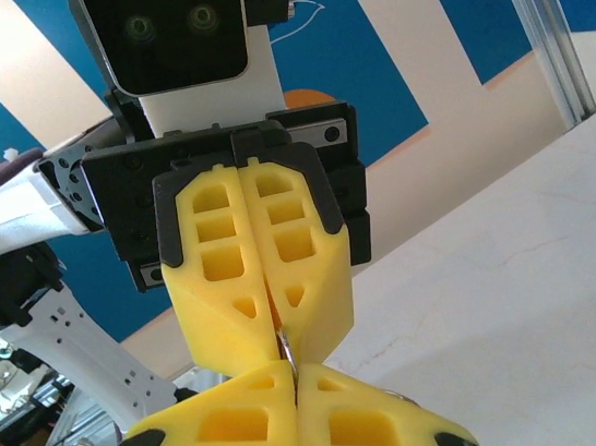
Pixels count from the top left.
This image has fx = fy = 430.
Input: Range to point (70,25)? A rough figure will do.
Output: About 63 cm from the camera.
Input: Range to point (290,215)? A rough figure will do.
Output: About 12 cm from the camera.
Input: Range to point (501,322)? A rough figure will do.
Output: About 50 cm from the camera.
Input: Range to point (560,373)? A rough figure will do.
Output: About 41 cm from the camera.
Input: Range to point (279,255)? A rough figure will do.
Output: About 12 cm from the camera.
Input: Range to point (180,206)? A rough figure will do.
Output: About 12 cm from the camera.
